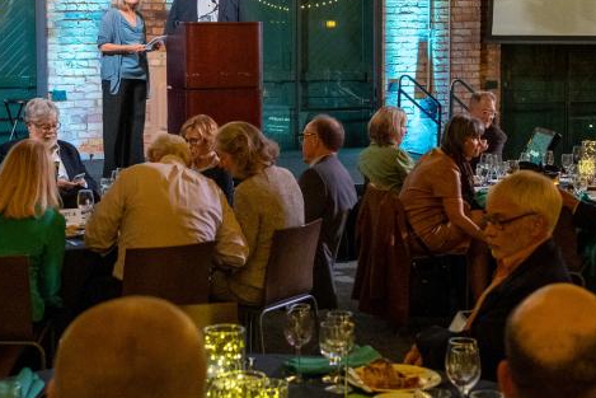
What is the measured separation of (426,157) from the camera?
6.61m

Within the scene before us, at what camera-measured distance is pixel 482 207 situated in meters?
7.20

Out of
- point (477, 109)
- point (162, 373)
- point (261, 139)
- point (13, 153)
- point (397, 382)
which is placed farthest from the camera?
point (477, 109)

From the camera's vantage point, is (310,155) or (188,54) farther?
(188,54)

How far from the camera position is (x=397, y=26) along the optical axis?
12.3 meters

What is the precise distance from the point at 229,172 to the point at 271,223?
1.37 feet

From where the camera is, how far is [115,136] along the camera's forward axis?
33.6 feet

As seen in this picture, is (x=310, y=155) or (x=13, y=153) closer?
(x=13, y=153)

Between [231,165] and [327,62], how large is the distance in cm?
675

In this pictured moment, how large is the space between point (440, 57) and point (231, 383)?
404 inches

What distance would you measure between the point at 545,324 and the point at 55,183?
3355 mm

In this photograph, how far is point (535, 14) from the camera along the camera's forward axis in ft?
42.2

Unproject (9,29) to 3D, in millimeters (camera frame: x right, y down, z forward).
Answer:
(-2780, -1628, 10604)

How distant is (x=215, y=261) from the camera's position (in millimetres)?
5373

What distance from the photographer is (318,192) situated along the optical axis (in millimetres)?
6458

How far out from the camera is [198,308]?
429cm

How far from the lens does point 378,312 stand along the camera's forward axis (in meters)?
6.73

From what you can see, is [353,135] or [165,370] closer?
[165,370]

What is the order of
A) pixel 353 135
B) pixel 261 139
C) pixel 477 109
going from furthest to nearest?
1. pixel 353 135
2. pixel 477 109
3. pixel 261 139

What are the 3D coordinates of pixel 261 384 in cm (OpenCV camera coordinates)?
(-8, 41, 249)

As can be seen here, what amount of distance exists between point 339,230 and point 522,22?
7050 millimetres

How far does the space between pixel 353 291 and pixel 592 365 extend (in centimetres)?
513

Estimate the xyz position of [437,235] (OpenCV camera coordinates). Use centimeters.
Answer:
(81, 21, 651)
